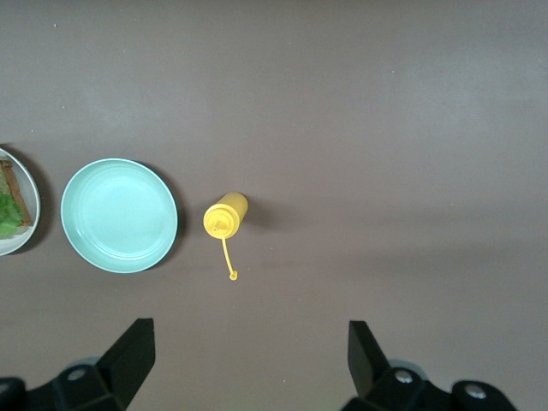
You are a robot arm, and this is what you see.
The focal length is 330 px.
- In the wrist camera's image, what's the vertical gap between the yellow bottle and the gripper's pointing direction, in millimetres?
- 16mm up
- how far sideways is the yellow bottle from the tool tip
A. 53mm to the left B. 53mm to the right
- A
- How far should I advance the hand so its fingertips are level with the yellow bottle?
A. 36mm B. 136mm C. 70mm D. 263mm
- D
